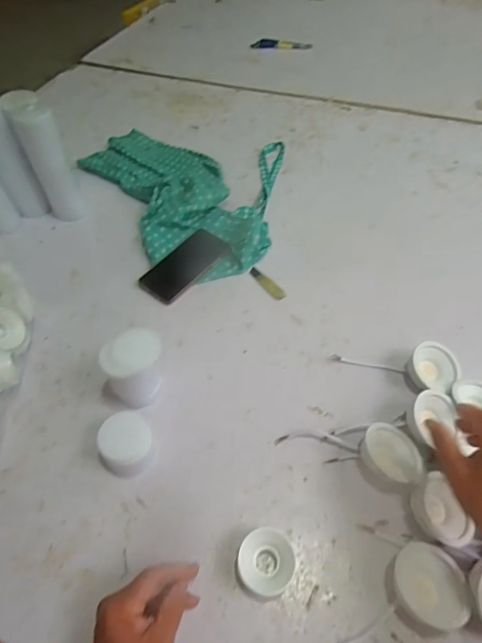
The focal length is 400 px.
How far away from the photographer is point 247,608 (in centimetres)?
40.2

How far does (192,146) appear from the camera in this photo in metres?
0.934

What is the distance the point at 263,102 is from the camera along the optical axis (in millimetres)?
1036

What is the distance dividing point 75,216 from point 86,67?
2.123 ft

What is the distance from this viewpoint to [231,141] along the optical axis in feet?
3.092

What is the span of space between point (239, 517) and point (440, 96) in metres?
1.174

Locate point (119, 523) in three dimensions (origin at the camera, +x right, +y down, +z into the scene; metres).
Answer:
(-0.136, 0.226, 0.452)

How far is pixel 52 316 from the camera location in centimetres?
62.2

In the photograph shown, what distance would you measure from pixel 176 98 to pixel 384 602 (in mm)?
1126

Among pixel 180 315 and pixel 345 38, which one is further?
pixel 345 38

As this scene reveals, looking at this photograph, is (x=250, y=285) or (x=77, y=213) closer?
(x=250, y=285)

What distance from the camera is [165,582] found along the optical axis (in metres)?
0.378

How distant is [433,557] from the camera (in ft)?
1.333

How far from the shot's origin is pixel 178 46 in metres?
1.243

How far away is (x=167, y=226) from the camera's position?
28.65 inches

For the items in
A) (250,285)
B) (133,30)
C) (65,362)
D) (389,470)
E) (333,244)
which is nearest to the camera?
(389,470)

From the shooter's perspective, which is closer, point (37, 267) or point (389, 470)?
point (389, 470)

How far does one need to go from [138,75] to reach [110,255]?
28.78 inches

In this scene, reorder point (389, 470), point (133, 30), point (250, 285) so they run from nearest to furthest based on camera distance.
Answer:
point (389, 470) → point (250, 285) → point (133, 30)

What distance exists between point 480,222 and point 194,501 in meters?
0.703

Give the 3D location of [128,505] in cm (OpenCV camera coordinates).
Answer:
(-12.8, 21.0, 46.2)

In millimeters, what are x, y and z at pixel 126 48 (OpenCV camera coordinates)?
(-347, -829, 1225)

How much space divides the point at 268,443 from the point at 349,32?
142.7 centimetres
